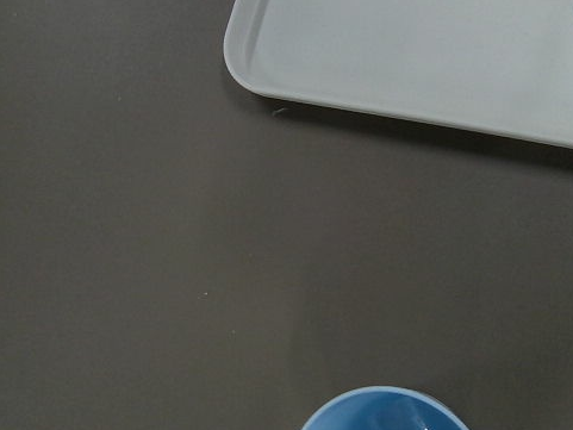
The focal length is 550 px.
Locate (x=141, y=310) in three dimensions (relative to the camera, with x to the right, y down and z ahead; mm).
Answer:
(-85, 56, 331)

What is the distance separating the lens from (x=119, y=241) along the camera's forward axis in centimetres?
34.5

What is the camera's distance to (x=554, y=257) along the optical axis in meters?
0.26

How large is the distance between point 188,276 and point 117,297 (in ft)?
0.16

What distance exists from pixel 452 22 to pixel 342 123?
3.24 inches

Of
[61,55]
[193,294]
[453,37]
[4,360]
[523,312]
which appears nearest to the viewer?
[523,312]

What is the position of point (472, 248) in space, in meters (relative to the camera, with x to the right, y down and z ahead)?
(0.095, 0.017, 0.277)

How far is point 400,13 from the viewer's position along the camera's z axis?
314 millimetres

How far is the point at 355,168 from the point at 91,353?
0.628 ft

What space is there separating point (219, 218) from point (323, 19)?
5.24 inches

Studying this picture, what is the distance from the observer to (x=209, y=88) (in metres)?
0.35

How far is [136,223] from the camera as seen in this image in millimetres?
344

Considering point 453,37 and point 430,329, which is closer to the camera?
point 430,329

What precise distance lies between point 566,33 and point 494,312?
151 millimetres

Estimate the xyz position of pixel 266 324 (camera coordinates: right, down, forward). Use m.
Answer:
(-0.011, 0.061, 0.305)

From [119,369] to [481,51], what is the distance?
27.3 cm

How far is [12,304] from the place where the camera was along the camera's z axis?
36.1 centimetres

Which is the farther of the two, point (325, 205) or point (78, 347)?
point (78, 347)

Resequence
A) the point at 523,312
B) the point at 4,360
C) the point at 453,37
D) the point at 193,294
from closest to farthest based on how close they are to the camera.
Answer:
the point at 523,312 → the point at 453,37 → the point at 193,294 → the point at 4,360

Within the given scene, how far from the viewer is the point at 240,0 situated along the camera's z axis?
341 mm

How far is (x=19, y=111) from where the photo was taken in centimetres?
39.1

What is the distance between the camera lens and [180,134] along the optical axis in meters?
0.35

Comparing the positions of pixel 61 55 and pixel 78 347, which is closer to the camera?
pixel 78 347
